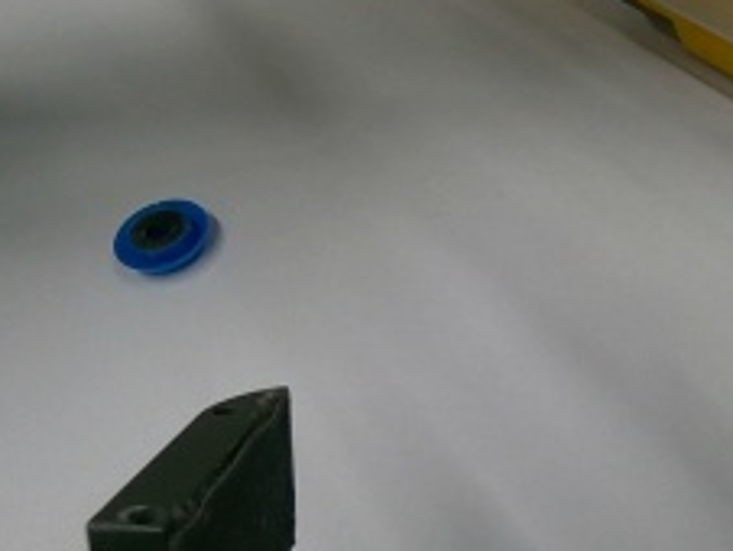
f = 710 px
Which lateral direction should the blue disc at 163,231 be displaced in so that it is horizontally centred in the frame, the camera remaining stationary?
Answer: Right.
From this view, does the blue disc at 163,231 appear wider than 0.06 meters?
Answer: No.
